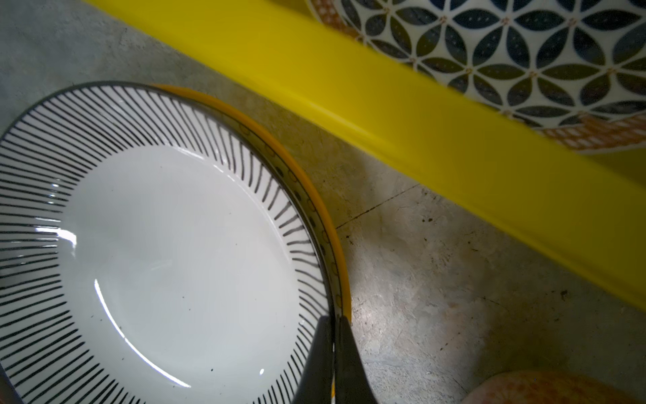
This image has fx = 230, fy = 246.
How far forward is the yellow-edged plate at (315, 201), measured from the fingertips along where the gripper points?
1.0 in.
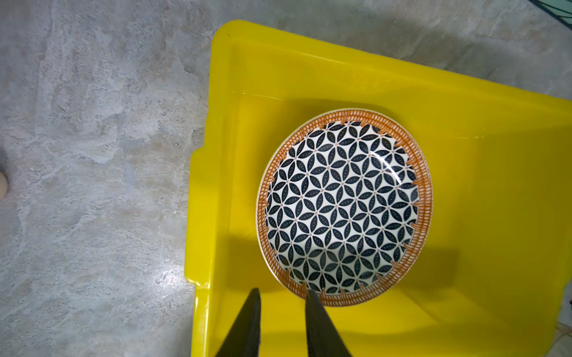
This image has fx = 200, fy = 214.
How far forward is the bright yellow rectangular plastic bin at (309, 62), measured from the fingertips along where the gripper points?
3.9 in.
